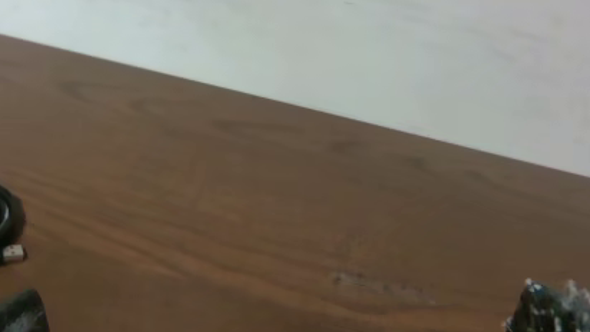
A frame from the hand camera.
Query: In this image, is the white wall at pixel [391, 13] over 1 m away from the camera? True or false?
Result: False.
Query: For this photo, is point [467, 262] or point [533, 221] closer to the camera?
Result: Point [467, 262].
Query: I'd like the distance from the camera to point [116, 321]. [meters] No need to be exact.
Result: 0.28 m.
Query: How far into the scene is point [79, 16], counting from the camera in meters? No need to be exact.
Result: 0.60 m.
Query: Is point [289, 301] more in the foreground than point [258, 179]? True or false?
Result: True.
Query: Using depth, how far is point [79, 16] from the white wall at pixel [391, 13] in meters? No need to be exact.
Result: 0.40 m.
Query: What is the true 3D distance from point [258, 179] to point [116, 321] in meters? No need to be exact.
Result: 0.20 m.
